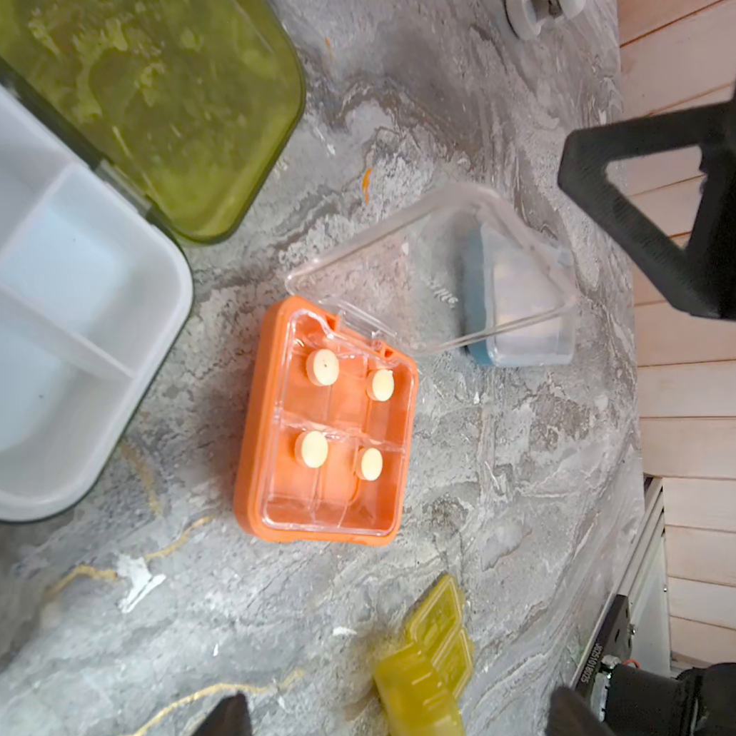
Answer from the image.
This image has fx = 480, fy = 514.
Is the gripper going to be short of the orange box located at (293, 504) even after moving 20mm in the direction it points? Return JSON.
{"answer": true}
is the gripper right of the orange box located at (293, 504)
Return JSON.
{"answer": true}
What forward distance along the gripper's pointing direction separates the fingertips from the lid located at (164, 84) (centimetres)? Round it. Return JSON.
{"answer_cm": 9}
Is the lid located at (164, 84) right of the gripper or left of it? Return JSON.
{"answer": "left"}
